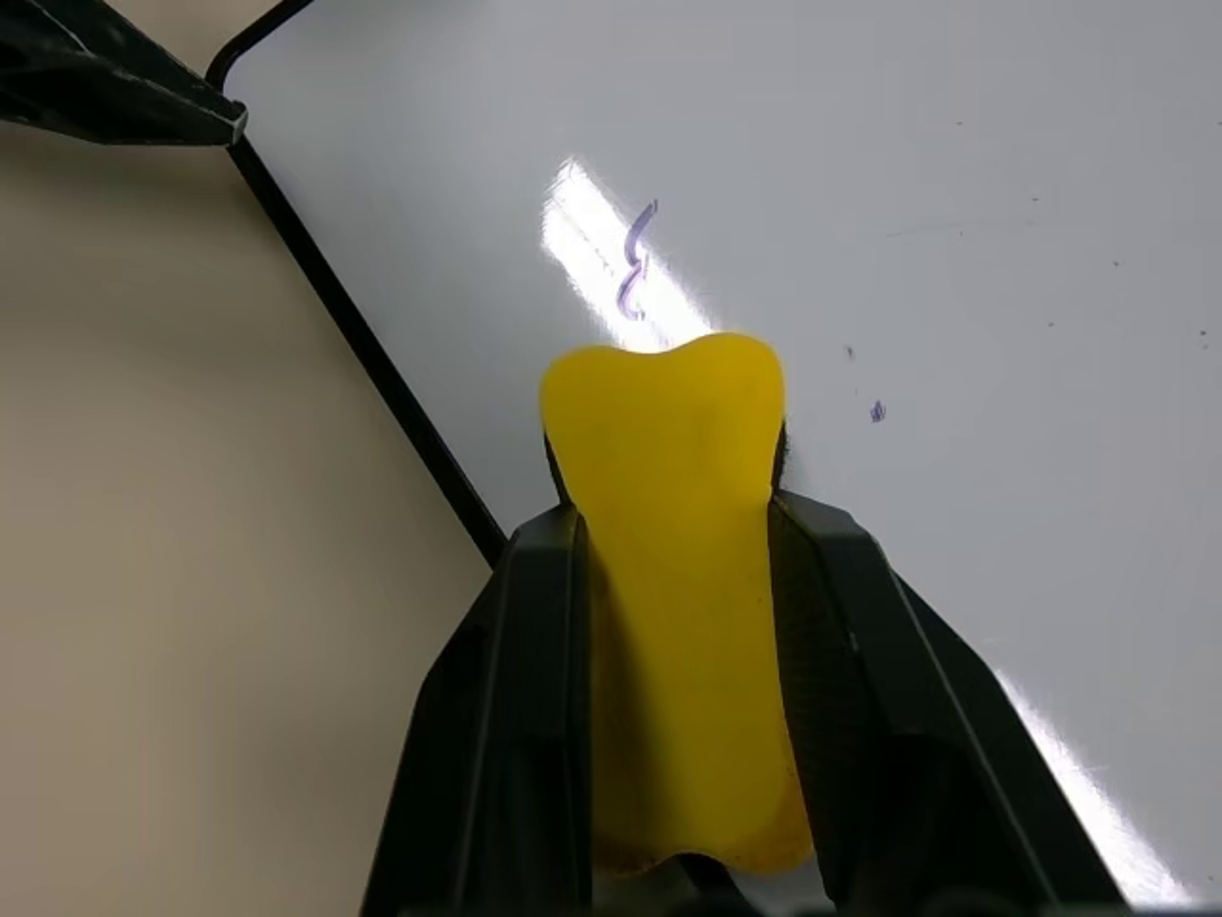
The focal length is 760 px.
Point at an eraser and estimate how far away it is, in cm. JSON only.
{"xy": [678, 574], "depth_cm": 9.4}
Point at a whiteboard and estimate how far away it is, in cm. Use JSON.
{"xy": [919, 230], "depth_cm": 12.1}
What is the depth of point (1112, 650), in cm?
10.0
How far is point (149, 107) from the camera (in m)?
0.105
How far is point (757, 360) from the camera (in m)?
0.102
